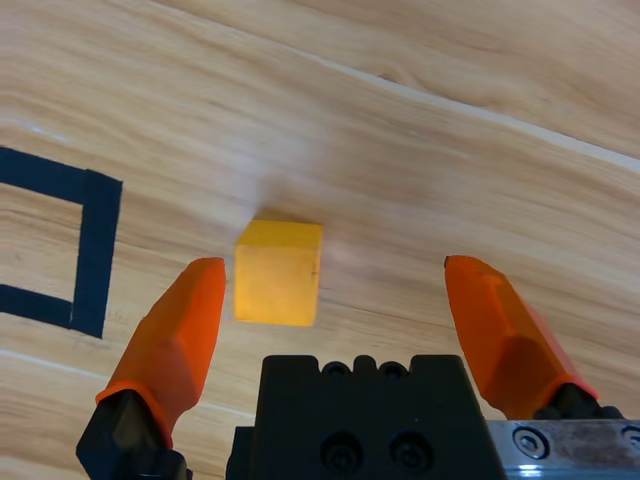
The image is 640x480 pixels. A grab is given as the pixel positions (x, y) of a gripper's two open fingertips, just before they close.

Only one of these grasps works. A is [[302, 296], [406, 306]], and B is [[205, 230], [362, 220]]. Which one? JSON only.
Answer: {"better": "B", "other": "finger_hits_object"}

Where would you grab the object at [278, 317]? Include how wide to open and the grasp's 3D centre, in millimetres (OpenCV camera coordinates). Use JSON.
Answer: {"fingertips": [[226, 260], [341, 265]], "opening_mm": 61, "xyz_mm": [-19, 8, 209]}

